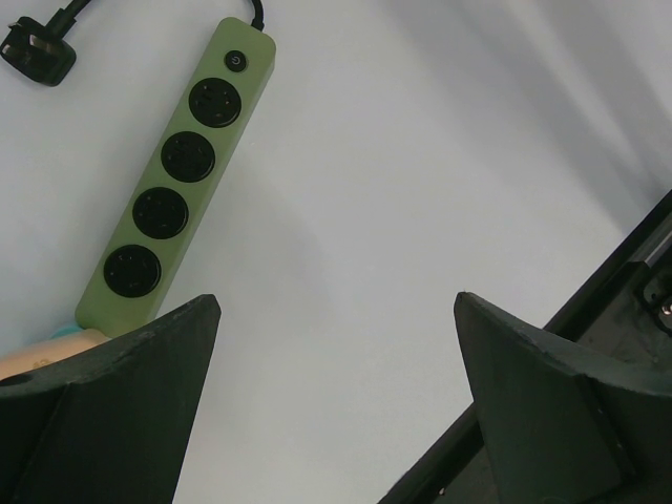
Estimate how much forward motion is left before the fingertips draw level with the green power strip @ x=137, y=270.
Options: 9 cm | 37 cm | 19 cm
9 cm
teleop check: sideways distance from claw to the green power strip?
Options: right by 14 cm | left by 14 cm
left by 14 cm
